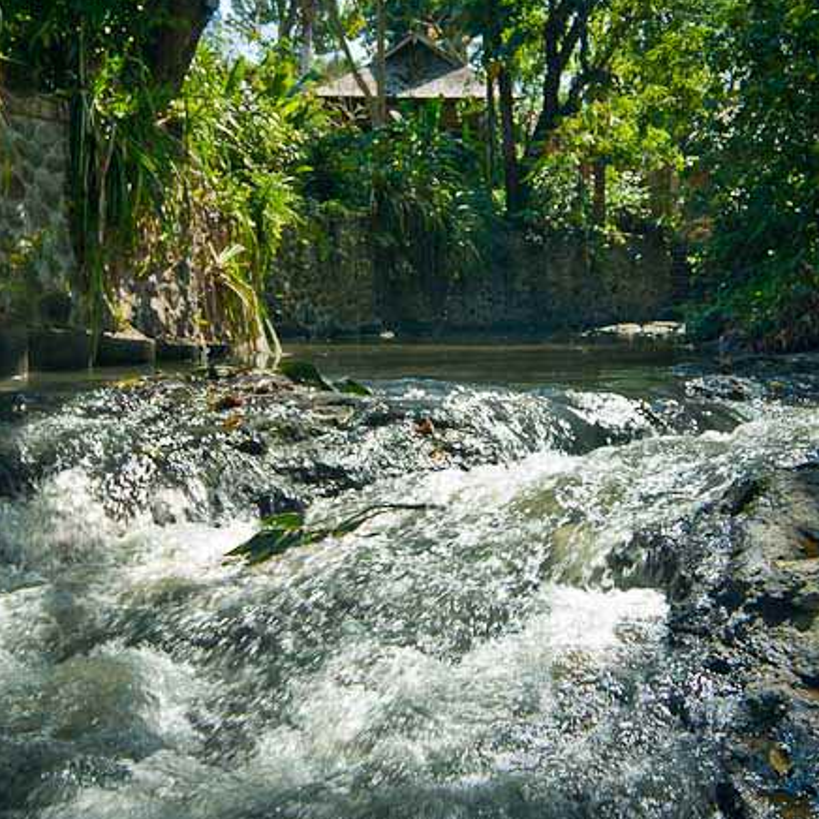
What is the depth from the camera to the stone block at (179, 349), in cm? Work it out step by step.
Edge pixels: (155, 351), (204, 349)
True size across the view ~ 37.5 cm
Size in the image = sqrt((204 - 155)**2 + (351 - 349)**2) = 49 px
Focal length ~ 1060 px
Distance from the camera = focal length * true size / size in the image = 1060 * 37.5 / 49 = 811.2 cm
